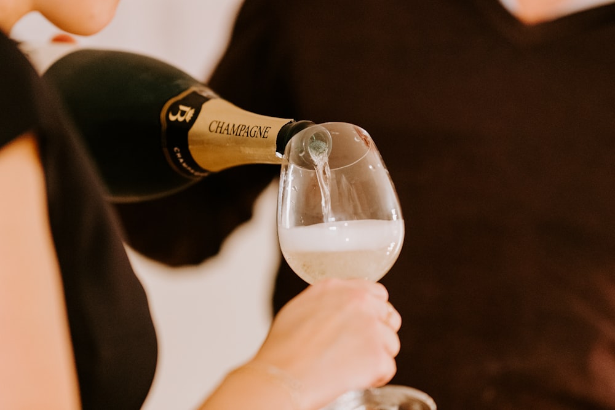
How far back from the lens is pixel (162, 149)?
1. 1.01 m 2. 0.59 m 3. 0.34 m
2.
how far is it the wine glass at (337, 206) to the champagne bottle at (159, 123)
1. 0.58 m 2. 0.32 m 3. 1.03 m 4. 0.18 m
4.
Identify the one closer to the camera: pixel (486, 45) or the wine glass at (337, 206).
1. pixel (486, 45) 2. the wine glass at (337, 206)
2.
